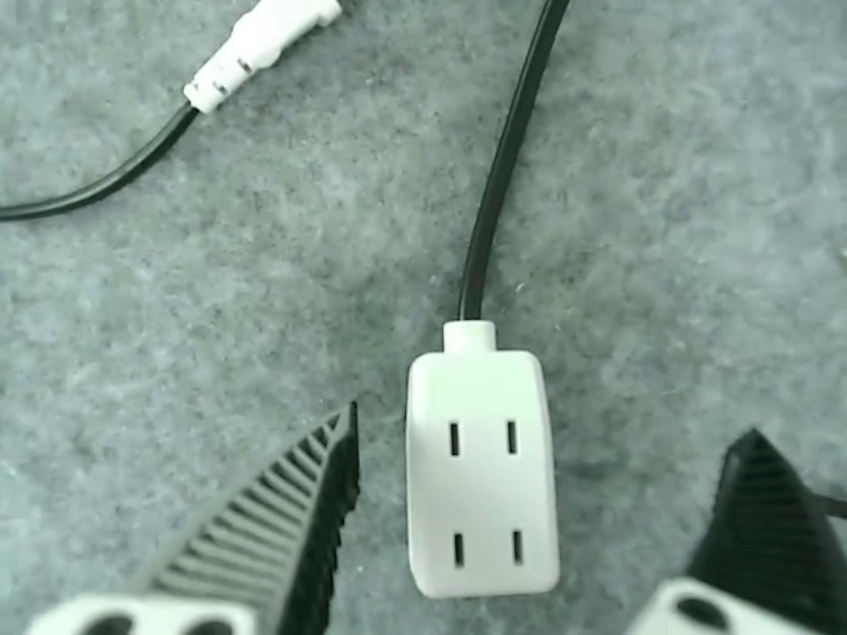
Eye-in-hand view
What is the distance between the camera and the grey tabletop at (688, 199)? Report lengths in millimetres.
126 mm.
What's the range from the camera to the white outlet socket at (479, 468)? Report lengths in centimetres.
10.9 cm.
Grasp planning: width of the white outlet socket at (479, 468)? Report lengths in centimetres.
2.7 cm.
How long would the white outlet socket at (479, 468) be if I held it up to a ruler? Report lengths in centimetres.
4.9 cm.
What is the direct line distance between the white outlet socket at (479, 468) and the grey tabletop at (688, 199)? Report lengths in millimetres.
71 mm.
